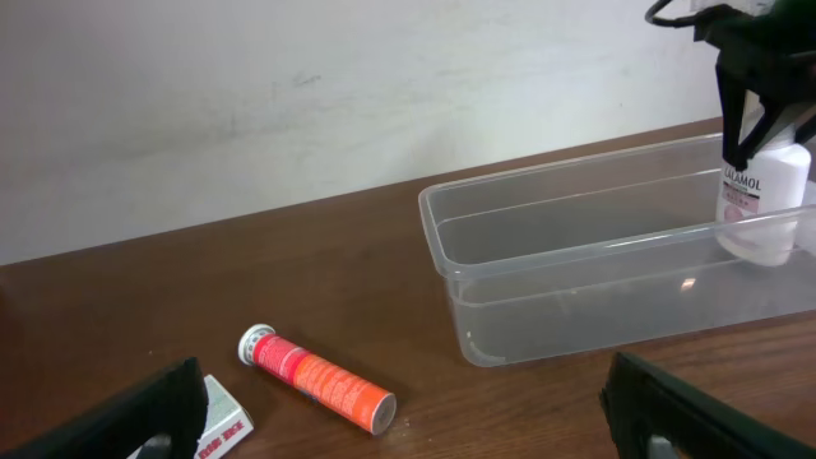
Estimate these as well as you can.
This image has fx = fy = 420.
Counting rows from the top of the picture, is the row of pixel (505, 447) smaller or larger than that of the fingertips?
Larger.
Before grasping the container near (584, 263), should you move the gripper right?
Yes.
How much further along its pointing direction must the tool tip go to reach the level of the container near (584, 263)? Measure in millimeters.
149
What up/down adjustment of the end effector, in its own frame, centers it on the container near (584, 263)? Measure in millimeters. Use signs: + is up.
-58
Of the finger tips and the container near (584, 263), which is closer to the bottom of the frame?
The finger tips.
